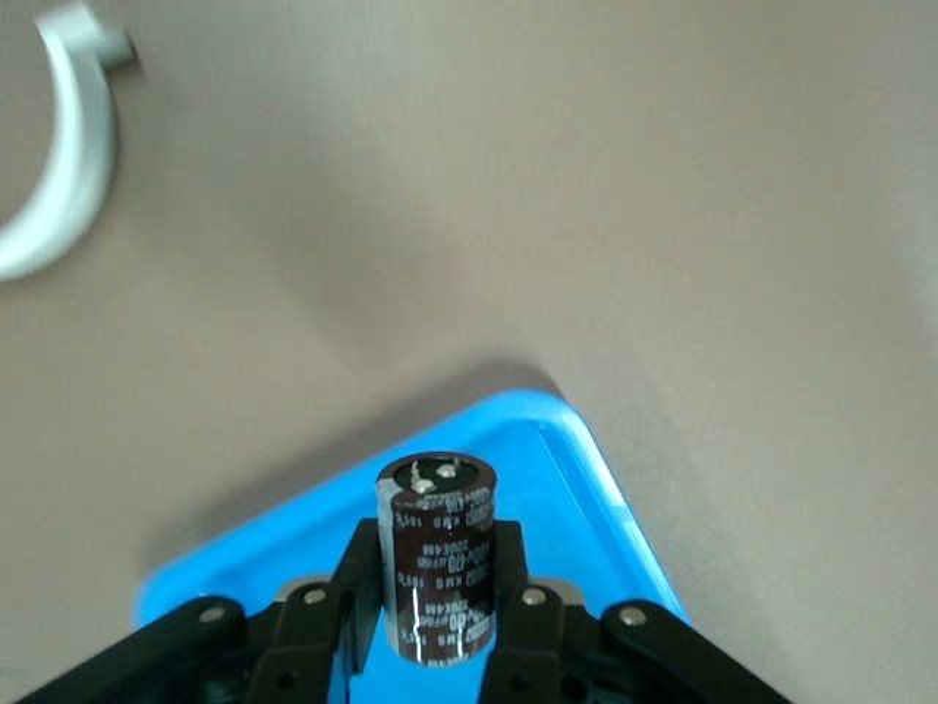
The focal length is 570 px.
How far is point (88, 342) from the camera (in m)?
0.300
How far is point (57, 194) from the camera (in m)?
0.263
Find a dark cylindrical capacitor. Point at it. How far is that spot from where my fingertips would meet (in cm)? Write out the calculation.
Where the fingertips would meet: at (437, 573), depth ≈ 16.4 cm
Dark cylindrical capacitor: at (434, 495), depth ≈ 13.2 cm
Forward = object depth − fingertip depth = 13.2 − 16.4 = -3.2 cm
Right of the fingertips ≈ 0.1 cm
Down from the fingertips ≈ -3.0 cm
Straight-line distance = √(forward² + right² + down²) = √((-3.2)² + 0.1² + (-3.0)²) = 4.4 cm
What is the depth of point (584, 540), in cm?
32.0
